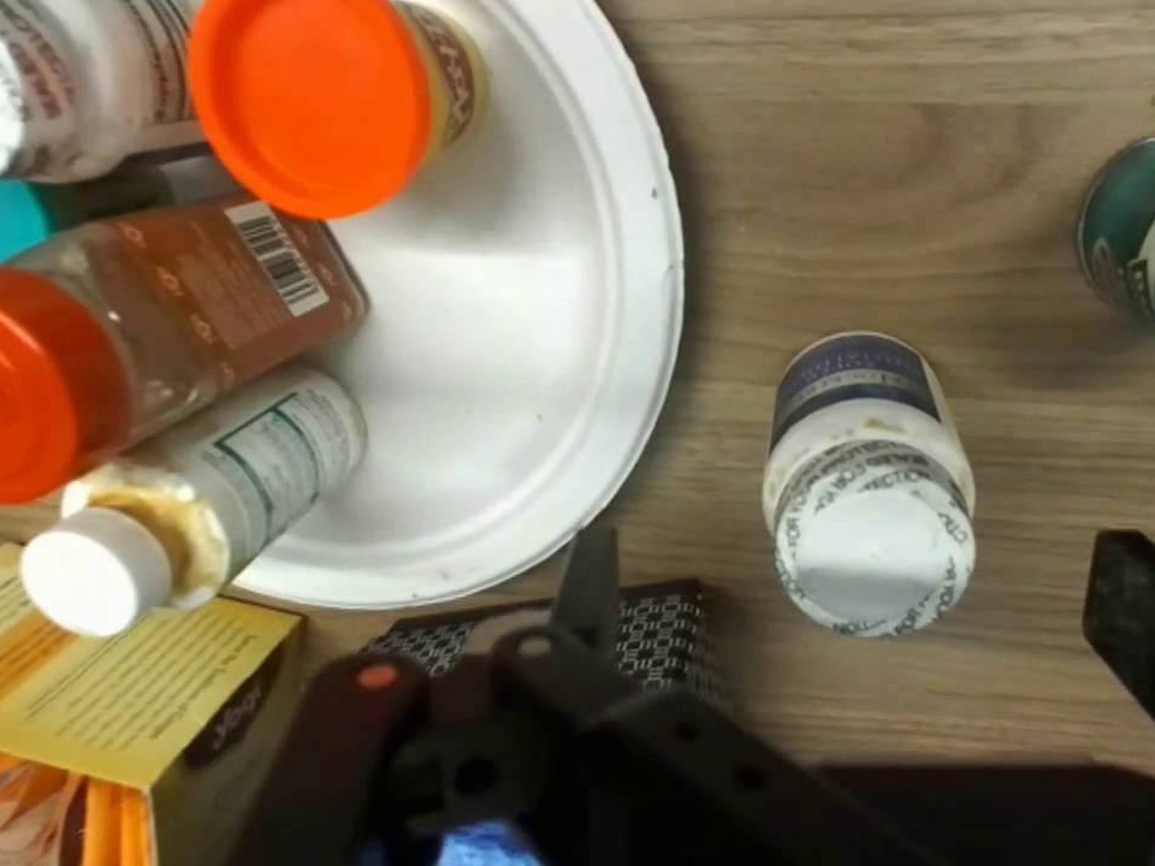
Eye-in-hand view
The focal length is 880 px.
1. In the real world, how wide is the white-capped bottle seen at column 870, row 481? Answer in cm. Digits only.
4.3
2. Estimate the distance from the camera to the plate seen at column 493, row 313. Answer in cm. Digits only.
25.6
3. What is the distance between the white-capped bottle seen at column 870, row 481 and the plate seen at column 493, row 313, measured point to point? Answer in cm. Digits only.
13.5
4. How far away does the white-capped bottle seen at column 870, row 481 sit from the point where this was shot? Answer in cm. Digits only.
16.6
